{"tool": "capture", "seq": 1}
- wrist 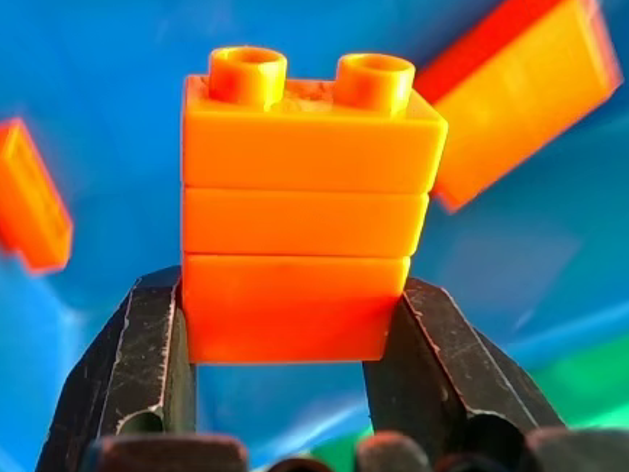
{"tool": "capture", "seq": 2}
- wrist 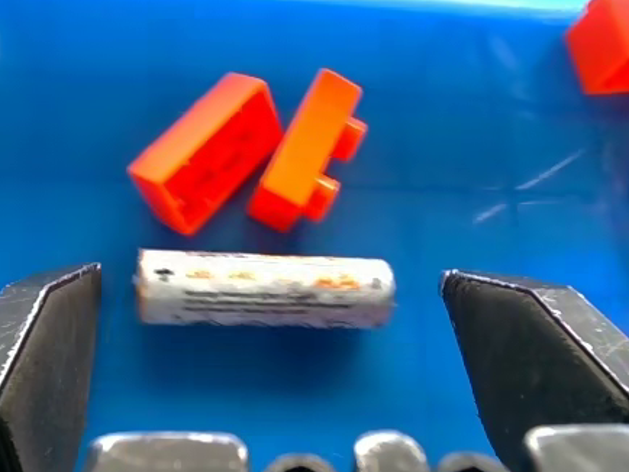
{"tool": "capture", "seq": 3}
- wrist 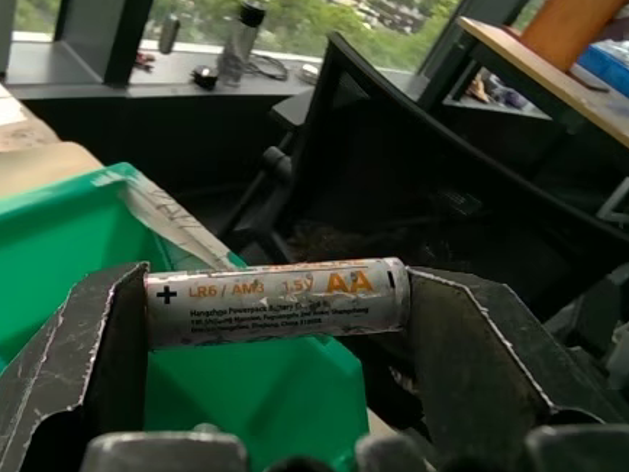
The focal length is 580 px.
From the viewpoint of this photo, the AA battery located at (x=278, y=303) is 10.1 cm away.
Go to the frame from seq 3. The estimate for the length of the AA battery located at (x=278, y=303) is 4.6 cm.
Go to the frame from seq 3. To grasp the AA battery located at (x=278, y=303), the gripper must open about 1.3 cm.
